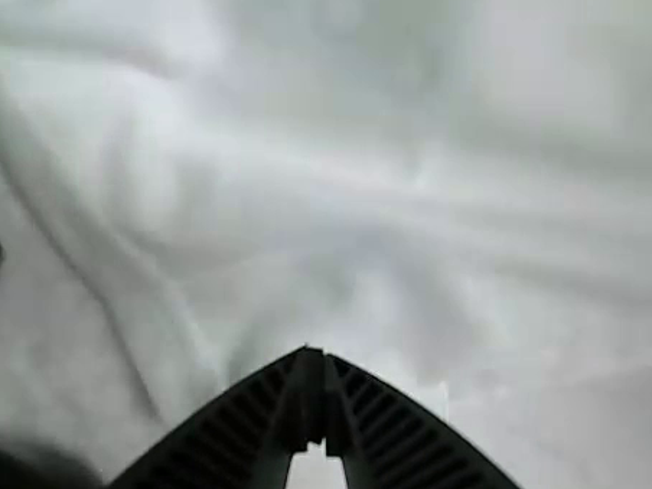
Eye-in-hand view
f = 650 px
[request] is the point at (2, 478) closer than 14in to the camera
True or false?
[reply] true
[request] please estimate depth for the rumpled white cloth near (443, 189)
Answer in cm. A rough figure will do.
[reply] About 14cm from the camera.
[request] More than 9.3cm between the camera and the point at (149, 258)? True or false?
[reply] true
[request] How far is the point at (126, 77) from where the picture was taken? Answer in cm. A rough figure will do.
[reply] Estimated at 13cm.
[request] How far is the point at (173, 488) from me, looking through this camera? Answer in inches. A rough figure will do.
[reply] Somewhere near 4in.
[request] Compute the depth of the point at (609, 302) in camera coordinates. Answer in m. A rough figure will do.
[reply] Depth: 0.15m.
